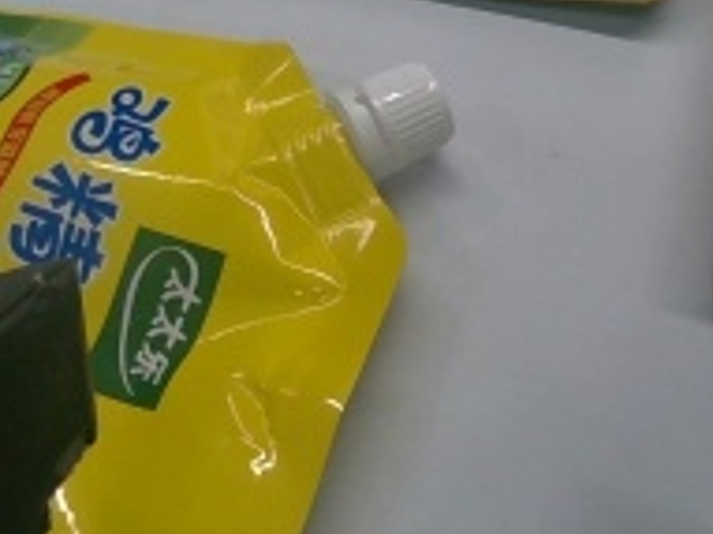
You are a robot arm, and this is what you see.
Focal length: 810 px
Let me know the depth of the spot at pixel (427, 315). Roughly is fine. 16 centimetres
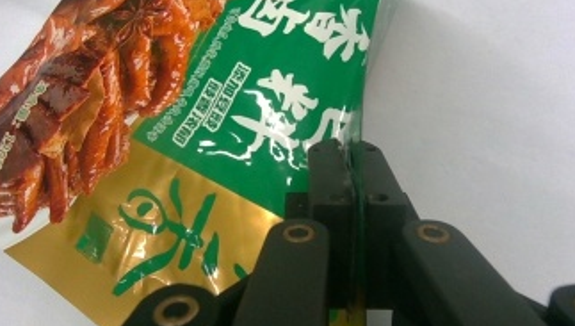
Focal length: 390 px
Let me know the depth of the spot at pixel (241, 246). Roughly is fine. 12 centimetres
